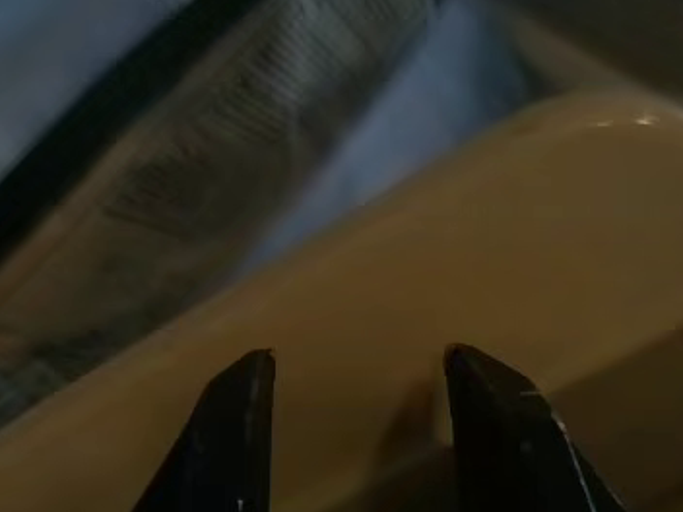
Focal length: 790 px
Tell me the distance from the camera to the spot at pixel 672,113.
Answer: around 0.103 meters
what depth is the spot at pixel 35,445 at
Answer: around 0.112 meters
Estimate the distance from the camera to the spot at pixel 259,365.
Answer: around 0.096 meters
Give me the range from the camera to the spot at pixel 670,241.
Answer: around 0.104 meters
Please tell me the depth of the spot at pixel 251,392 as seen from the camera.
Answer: around 0.091 meters
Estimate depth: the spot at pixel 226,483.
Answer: around 0.077 meters
